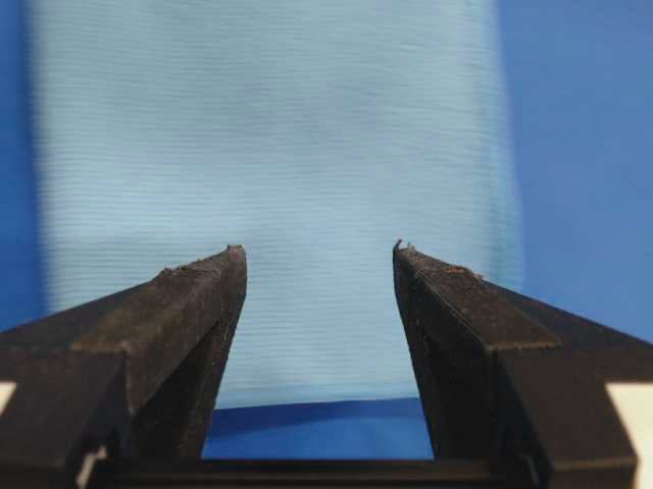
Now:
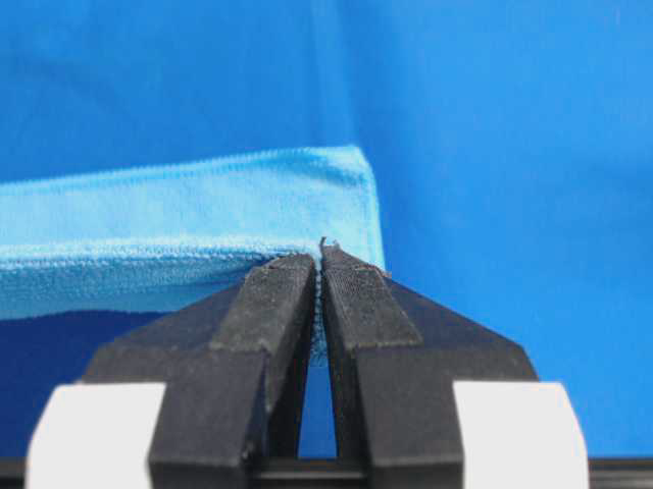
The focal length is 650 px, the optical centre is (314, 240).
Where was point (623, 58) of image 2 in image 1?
out of view
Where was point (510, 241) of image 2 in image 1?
[546, 38]
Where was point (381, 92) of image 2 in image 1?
out of view
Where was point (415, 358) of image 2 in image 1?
on the gripper
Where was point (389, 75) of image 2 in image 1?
out of view
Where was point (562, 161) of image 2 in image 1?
out of view
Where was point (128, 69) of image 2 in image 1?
out of view
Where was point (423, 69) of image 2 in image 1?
out of view
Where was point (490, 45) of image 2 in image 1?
out of view
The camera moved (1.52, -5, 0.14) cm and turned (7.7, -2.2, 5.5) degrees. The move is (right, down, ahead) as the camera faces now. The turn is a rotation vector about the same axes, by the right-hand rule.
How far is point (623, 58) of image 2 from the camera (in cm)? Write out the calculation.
In image 1: out of view, so can't triangulate
Estimated depth ≈ 25.8 cm
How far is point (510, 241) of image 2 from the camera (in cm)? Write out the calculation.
In image 1: (546, 38)
Lens distortion: small
With the camera's turn undone = (546, 38) rotated by (-7.7, 2.2, -5.5) degrees = (550, 107)
Disparity in y = 107 - 241 = -134 px
Pixels from centre = 107 - 240 = -133 px
Depth = (focal length · move down - pixels from centre · move ahead) / disparity = (650 · (-5) - (-133) · 0.14) / (-134) = (-3250 - (-18.62)) / (-134) = -3231.38 / (-134) = 24.1 cm
